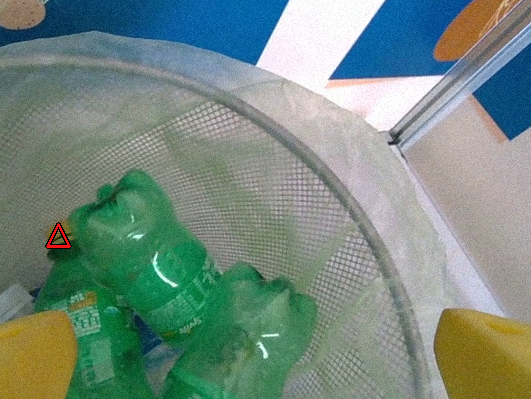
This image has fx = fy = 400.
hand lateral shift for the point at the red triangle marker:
Left: 5 inches
